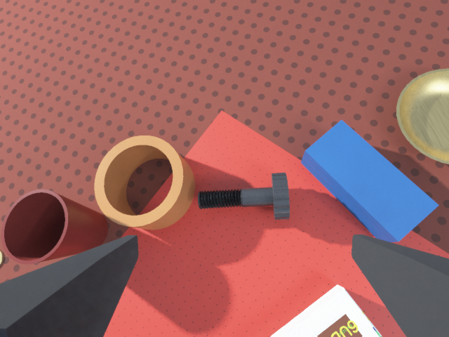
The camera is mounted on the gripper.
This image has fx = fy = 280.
The TCP must translate sideways to align with the bowl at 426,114, by 21.5 centimetres right.
Taken left-right from the claw, the roll of tape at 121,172 is located 12.9 centimetres left.
In the plane at right angles to the fingers, the tool must move to align with the spot at 169,147 by 6.8 centimetres left and 3.8 centimetres up.
